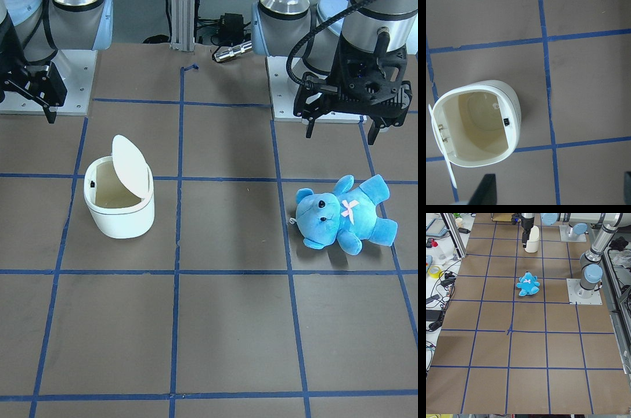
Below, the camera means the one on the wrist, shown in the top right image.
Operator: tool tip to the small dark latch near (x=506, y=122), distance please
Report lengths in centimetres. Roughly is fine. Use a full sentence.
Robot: The small dark latch near (x=506, y=122) sits 18 cm from the gripper's fingertips.
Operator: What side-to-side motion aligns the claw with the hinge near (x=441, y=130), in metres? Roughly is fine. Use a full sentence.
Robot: Lining my fingers up with the hinge near (x=441, y=130) takes a sideways move of 0.17 m to the left.
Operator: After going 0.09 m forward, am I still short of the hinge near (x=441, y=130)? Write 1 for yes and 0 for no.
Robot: 1
